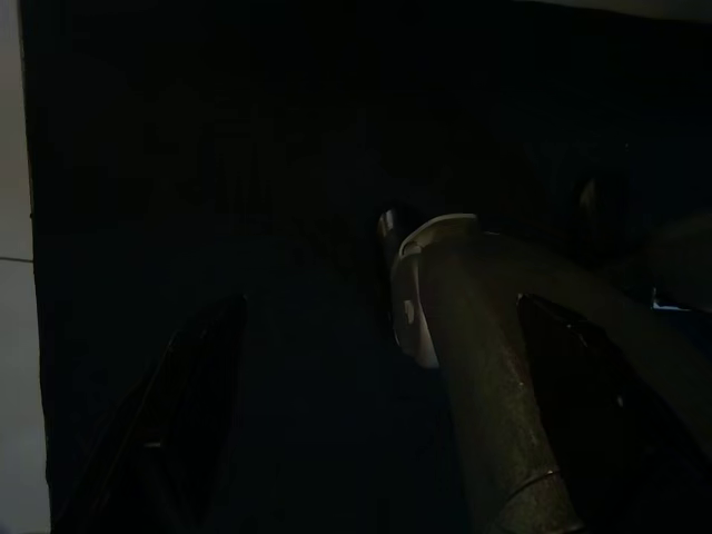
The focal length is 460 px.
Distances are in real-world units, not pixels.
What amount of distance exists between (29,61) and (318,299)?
1.526 feet

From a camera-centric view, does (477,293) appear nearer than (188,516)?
No

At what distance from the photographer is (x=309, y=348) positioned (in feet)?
2.070

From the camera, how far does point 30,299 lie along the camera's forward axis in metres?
0.610

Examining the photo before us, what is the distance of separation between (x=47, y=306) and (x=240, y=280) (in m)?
0.265

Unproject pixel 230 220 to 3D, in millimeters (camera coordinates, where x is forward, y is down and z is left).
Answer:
(598, -60, 169)

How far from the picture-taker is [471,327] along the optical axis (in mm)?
167

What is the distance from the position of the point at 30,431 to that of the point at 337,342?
1.502ft

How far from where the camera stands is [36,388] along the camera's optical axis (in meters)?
0.632

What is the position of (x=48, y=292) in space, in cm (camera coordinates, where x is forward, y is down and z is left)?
(60.8, 3.4, 41.9)

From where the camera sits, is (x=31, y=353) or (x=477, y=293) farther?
(x=31, y=353)

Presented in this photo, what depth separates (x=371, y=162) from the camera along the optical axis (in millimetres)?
587

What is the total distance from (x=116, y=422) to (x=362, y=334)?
56.6cm

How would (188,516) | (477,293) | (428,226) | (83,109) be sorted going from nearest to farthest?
(188,516), (477,293), (428,226), (83,109)

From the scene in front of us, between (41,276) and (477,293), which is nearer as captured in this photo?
(477,293)

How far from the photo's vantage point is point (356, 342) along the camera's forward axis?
63.1cm

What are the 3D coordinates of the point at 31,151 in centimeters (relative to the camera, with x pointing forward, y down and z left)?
(57.7, -14.7, 41.8)

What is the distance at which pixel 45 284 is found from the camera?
60.6cm

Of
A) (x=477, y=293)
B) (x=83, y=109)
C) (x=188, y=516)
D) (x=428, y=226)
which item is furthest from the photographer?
(x=83, y=109)

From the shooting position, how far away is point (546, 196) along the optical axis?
0.602 metres

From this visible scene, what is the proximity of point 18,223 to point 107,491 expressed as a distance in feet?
2.228

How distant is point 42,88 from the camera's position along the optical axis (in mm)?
566

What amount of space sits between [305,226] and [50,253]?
340 mm
